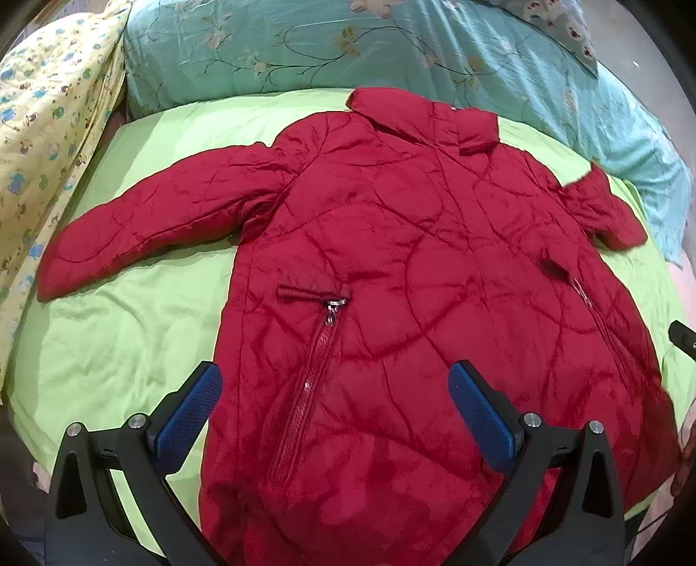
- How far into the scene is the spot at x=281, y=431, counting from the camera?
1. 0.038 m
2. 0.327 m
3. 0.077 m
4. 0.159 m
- 4
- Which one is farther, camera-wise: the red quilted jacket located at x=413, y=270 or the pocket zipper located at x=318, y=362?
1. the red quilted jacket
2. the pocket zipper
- 1
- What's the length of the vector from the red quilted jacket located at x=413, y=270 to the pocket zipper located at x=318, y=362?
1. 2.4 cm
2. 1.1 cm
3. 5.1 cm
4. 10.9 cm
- 4
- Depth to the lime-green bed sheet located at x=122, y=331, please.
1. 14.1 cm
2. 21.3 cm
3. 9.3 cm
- 2
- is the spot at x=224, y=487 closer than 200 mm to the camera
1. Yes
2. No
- 1
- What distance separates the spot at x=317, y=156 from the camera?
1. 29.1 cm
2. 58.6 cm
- 1
